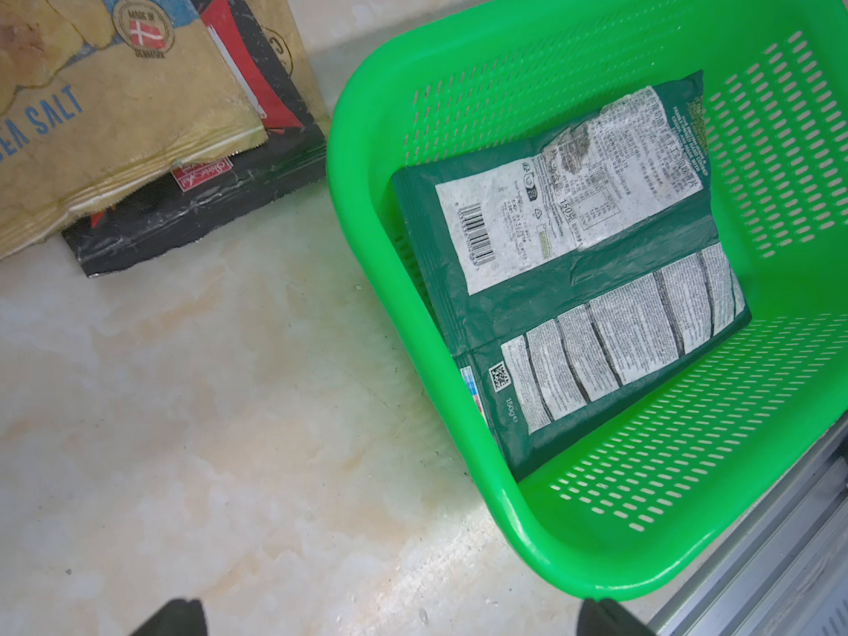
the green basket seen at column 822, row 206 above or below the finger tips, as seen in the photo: above
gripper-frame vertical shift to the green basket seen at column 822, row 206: up 0.06 m
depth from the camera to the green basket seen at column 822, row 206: 0.30 m
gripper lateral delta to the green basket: right 0.32 m
